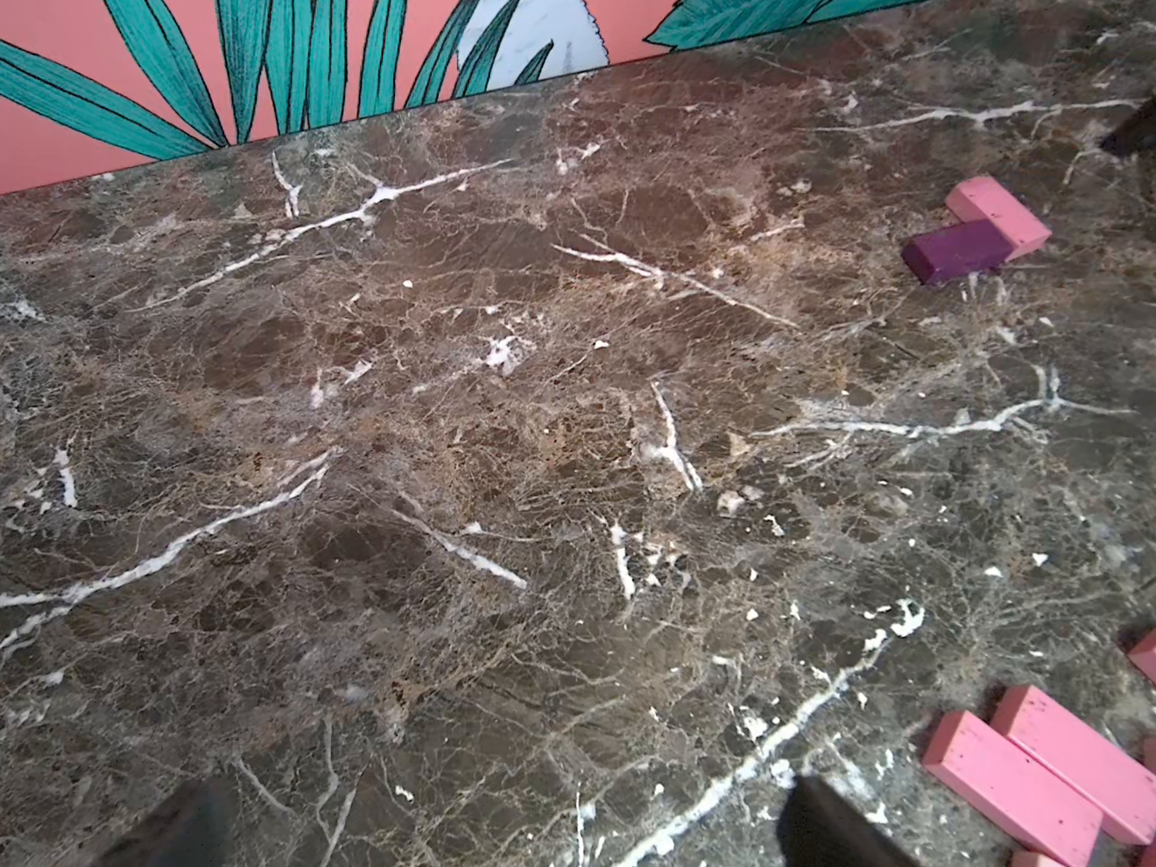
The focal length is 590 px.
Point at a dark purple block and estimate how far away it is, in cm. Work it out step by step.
Pixel: (954, 252)
Edge pixels: (907, 264), (1008, 238)
Span in the image = √((1008 − 907)² + (264 − 238)²) = 104 px
Actual span ≈ 6.9 cm
Depth = focal length × actual span ÷ span in the image = 590 × 6.9 ÷ 104 = 39.1 cm
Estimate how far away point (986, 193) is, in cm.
41.3
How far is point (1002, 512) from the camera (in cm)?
32.6
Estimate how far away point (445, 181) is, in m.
0.445
